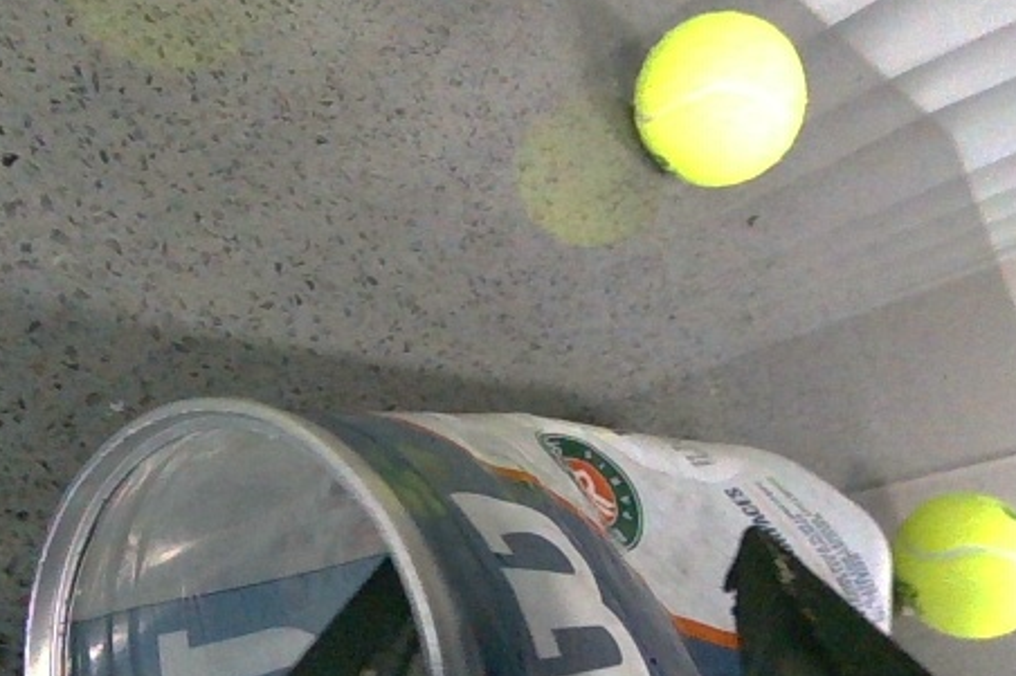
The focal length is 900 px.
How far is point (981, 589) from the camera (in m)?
0.393
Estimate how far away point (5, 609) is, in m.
0.135
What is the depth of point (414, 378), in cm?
22.1
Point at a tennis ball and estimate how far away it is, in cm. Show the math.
Position in the image: (724, 81)
Edges: (720, 12), (720, 185)
Apparent size = 185 - 12 = 173 px
Actual size: about 6.5 cm
Distance = focal length * actual size / apparent size = 900 * 6.5 / 173 = 33.8 cm
